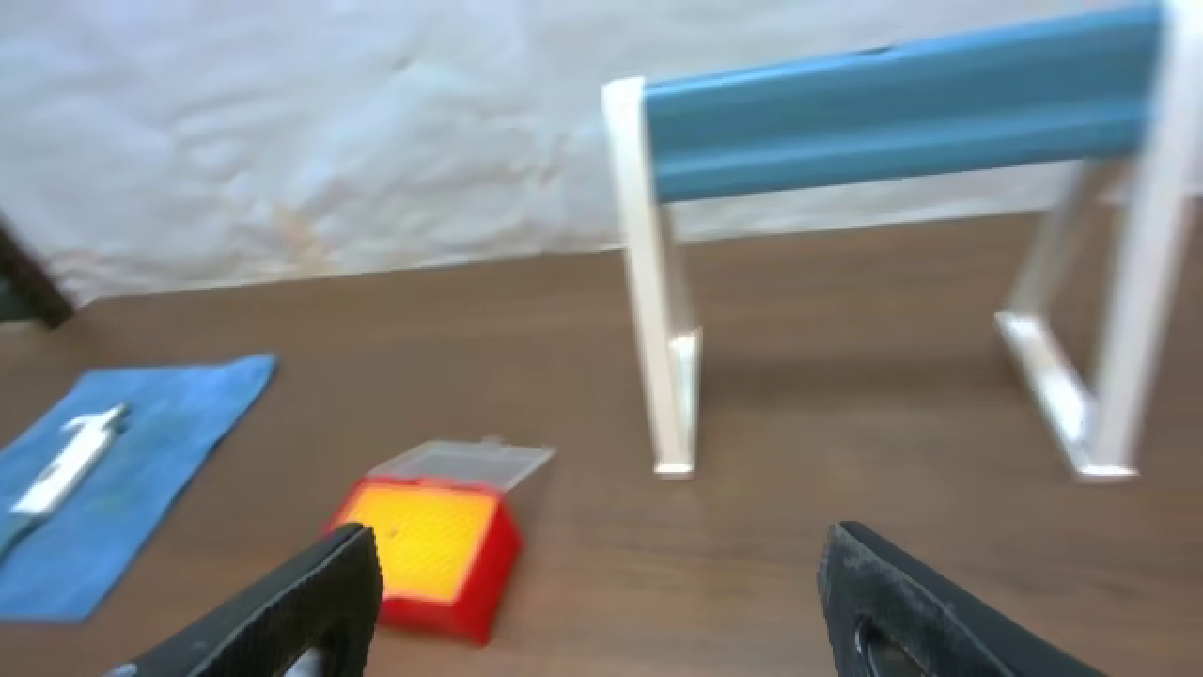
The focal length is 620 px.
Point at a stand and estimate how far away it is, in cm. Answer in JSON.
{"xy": [905, 113], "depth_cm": 33.5}
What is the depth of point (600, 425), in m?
0.538
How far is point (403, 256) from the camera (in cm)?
81.8
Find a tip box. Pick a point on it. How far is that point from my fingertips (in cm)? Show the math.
Where the fingertips would meet: at (599, 530), depth ~ 9.9 cm
Tip box: at (429, 536), depth ~ 41.7 cm
Ahead = object depth - fingertip depth = 41.7 - 9.9 = 31.8 cm
Right of the fingertips ~ -11.4 cm
Down from the fingertips ~ 10.2 cm
Total distance = sqrt(ahead**2 + right**2 + down**2) = sqrt(31.8**2 + (-11.4)**2 + 10.2**2) = 35.3 cm
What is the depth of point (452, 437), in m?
0.565
